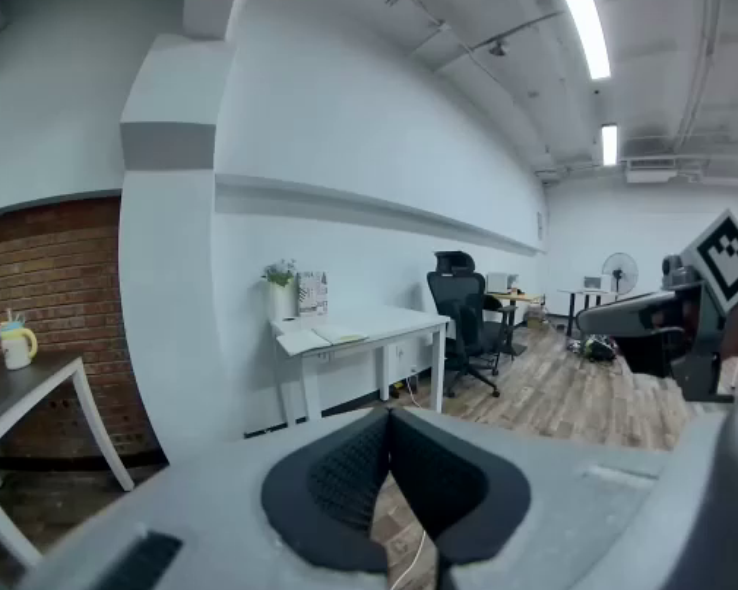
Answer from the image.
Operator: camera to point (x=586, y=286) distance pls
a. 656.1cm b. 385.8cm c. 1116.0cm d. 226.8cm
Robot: d
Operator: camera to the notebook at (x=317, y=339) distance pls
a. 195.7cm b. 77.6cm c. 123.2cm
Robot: b
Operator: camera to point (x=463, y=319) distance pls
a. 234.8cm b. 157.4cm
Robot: b
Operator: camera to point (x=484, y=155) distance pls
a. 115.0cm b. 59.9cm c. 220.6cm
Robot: c
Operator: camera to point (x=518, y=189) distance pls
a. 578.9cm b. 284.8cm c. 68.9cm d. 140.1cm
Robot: b
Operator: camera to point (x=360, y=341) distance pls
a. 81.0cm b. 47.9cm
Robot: a
